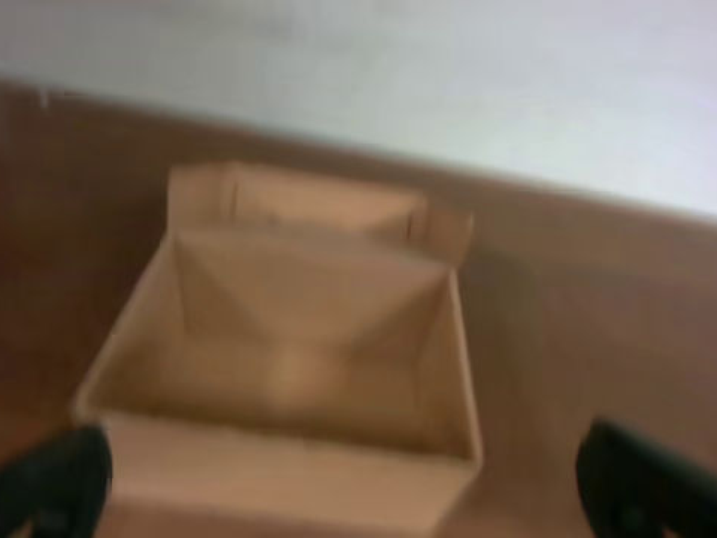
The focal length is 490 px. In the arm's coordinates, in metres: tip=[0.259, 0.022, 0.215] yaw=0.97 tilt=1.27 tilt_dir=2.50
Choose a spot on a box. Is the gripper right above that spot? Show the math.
Box: pixel (277, 390)
Where the gripper would land: below the image
Gap right in the image ~ -0.025 m
Gap up in the image ~ 0.153 m
Image right, in the arm's axes = (cos(yaw), sin(yaw)) = (cos(0.97), sin(0.97)) = (0.565, 0.825)
Image up, in the arm's axes = (-sin(yaw), cos(yaw)) = (-0.825, 0.565)
Move = gap right * image right + gap up * image up = -0.025 * (0.565, 0.825) + 0.153 * (-0.825, 0.565) = (-0.140, 0.066) m
New position = tip + move = (0.259, 0.022) + (-0.140, 0.066) = (0.119, 0.088) m
Distance to move = sqrt((-0.140)**2 + 0.066**2) = 0.155 m
Lined up (within 0.02 m)? 0.155 >= 0.02, so no
